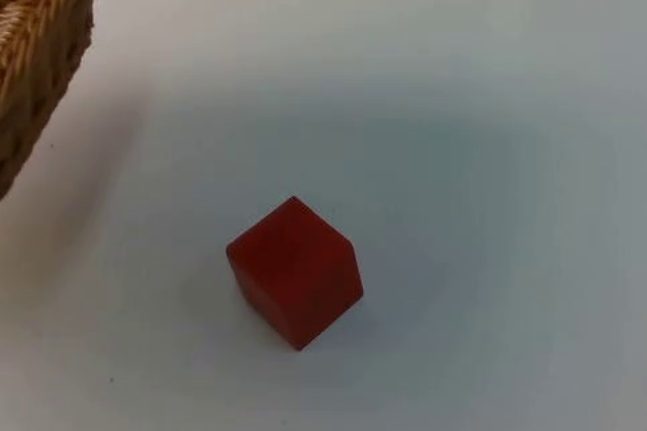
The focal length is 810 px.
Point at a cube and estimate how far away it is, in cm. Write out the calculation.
Location: (296, 272)
Endpoints: (257, 223), (338, 317)
Size in pixels = √((338 - 257)² + (317 - 223)²) = 124 px
Physical size ≈ 6.8 cm
Depth = focal length · physical size / size in pixels = 810 · 6.8 / 124 = 44.4 cm
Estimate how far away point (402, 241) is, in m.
0.480
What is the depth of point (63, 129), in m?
0.564
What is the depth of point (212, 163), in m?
0.533
